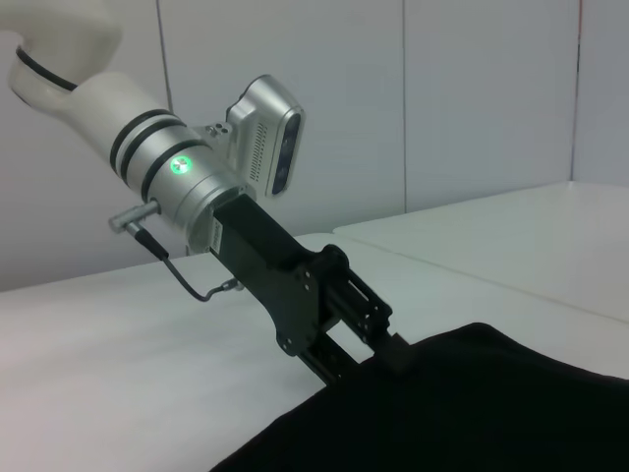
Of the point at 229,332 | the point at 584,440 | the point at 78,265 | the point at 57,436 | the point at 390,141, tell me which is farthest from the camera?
the point at 390,141

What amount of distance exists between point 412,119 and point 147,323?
0.604 metres

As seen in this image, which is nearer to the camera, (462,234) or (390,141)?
(462,234)

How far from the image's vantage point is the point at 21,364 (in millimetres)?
514

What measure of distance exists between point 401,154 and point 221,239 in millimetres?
675

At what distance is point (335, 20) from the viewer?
91.2 cm

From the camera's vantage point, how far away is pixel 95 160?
806 mm

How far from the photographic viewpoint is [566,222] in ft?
2.934

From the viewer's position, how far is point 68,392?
458 millimetres

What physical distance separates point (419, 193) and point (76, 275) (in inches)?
22.70

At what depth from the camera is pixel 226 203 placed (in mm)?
397

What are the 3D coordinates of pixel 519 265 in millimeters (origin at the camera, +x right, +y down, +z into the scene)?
(232, 33, 698)

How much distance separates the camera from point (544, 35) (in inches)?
42.88

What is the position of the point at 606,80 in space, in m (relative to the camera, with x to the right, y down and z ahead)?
(0.521, -0.286, 1.093)

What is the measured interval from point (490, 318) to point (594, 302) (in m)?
0.108

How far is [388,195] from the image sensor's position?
103.0 cm

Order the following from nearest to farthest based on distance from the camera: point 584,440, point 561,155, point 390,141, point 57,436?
1. point 584,440
2. point 57,436
3. point 390,141
4. point 561,155

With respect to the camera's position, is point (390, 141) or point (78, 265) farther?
point (390, 141)

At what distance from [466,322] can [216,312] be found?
24.8 centimetres

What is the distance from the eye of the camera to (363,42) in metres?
0.940

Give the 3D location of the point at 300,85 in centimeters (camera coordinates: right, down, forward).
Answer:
(-3.1, -23.3, 91.2)

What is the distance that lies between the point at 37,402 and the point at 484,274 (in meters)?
0.462

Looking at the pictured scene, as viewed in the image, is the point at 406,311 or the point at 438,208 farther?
the point at 438,208
